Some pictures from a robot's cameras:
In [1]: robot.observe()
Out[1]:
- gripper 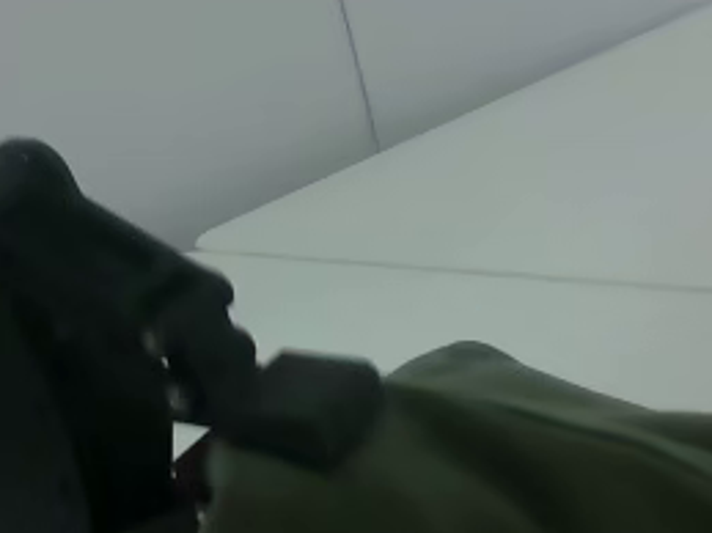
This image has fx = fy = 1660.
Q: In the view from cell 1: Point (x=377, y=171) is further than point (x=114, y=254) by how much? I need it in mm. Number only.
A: 728
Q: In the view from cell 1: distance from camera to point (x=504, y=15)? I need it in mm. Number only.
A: 1187
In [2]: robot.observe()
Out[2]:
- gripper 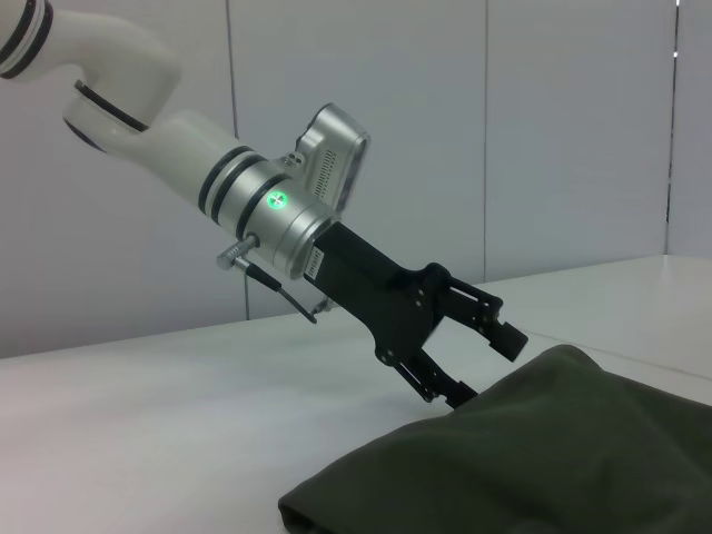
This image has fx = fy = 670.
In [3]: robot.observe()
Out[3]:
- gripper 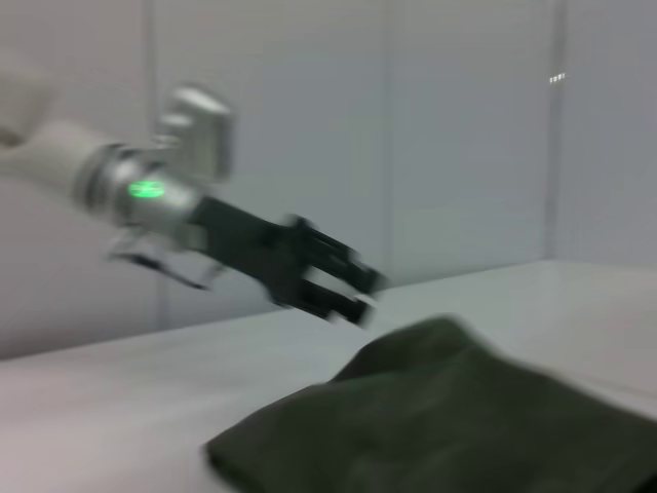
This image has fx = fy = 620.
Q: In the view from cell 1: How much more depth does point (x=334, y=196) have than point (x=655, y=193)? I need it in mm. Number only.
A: 178
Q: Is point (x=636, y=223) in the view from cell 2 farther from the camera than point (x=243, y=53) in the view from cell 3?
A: yes
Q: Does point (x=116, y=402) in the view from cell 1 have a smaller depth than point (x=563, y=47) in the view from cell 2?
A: yes
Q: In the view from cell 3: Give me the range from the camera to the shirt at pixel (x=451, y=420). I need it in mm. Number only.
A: 482
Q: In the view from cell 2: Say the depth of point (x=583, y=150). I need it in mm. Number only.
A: 1154
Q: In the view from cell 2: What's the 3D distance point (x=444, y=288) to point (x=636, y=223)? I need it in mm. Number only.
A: 903
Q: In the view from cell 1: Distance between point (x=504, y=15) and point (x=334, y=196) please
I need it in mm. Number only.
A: 249
